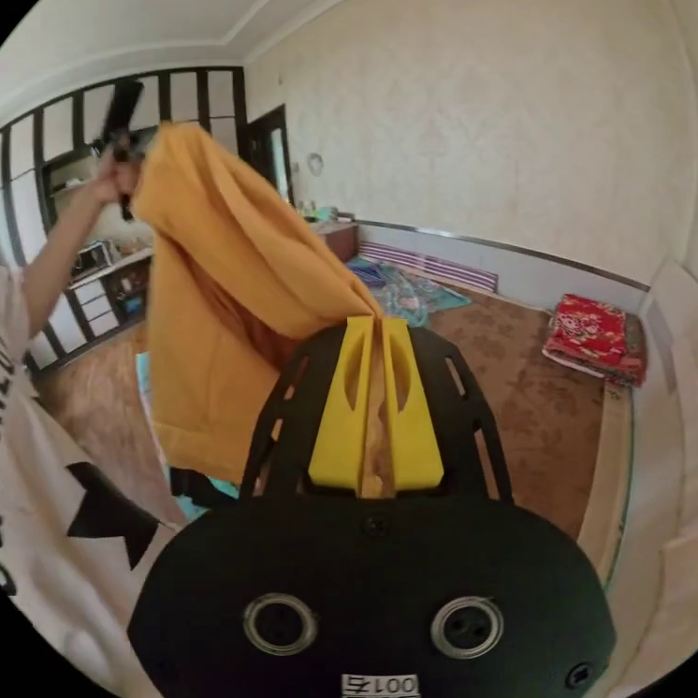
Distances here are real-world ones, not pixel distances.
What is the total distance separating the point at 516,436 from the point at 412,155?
199.4 cm

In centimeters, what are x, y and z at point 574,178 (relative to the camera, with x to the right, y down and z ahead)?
(131.4, -97.0, 97.3)

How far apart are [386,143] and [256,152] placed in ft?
7.94

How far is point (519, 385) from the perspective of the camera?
3.407 feet

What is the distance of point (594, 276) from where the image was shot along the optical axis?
1.15 meters

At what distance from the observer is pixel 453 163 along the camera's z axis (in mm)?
1469

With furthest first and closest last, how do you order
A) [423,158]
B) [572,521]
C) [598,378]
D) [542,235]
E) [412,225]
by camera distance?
[412,225] → [423,158] → [542,235] → [598,378] → [572,521]

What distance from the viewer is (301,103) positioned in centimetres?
207.9

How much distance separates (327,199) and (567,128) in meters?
2.31

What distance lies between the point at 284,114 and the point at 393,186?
6.187ft

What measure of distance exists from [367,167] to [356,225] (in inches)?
22.28

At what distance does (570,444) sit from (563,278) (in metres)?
1.14

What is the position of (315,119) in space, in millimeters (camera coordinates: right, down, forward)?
(-401, -2338, 2075)

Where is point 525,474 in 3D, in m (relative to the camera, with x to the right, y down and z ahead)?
(0.583, 0.446, 0.725)

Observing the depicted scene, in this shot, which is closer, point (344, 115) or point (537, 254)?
point (537, 254)

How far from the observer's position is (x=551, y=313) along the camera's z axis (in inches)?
56.16

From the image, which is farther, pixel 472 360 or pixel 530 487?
pixel 472 360

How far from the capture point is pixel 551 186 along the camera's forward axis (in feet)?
3.61

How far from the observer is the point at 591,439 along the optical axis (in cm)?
73.9

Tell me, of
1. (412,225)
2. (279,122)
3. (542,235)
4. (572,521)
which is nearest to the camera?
(572,521)

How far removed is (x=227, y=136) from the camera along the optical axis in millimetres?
2803

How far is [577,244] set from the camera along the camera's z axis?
1160 millimetres

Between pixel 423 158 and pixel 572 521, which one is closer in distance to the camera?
pixel 572 521
